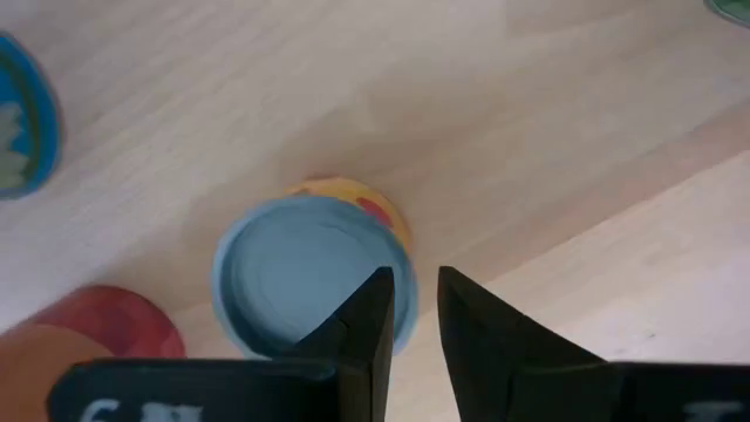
Taken left-right from the claw, the red can at x=107, y=334 is located 107 millimeters to the left.
The approach depth from the fingertips to the red can at x=107, y=334 is about 15 millimeters.
In the wrist camera frame, the gripper points at the red can at x=107, y=334 by going down.
